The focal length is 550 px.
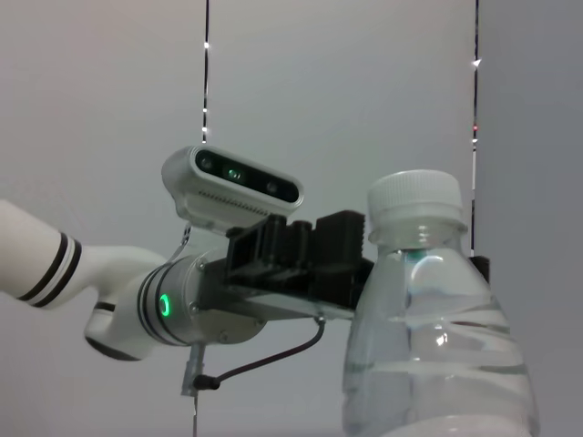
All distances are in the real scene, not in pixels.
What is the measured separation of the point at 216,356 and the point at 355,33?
49.5cm

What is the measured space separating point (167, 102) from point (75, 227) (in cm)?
20.2

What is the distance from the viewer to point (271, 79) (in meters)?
0.77

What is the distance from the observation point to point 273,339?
0.77 metres

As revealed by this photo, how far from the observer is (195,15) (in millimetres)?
750

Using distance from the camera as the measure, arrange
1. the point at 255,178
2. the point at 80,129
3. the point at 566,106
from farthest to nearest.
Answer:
the point at 80,129 → the point at 566,106 → the point at 255,178

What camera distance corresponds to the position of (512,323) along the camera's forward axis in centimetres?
72.8

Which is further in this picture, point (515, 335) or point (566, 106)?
point (515, 335)

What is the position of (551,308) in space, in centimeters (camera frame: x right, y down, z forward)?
(29.9, 10.4, 65.5)

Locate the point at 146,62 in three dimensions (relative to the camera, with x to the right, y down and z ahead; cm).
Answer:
(-20.0, -20.8, 73.5)

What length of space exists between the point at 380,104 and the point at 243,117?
20.0 cm

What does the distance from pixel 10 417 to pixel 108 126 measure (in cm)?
38.6

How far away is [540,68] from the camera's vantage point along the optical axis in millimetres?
684

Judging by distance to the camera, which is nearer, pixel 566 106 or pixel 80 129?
pixel 566 106

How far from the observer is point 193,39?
2.457ft

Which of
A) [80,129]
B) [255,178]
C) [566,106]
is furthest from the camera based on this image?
[80,129]

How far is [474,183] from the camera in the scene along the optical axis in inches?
32.26

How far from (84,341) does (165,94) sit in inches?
13.35

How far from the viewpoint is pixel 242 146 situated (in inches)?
29.90

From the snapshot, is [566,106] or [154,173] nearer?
[566,106]

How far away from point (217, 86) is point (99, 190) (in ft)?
0.68

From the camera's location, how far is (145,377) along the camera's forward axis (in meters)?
0.73

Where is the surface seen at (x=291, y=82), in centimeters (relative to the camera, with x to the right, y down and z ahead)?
(-0.8, -19.3, 77.5)
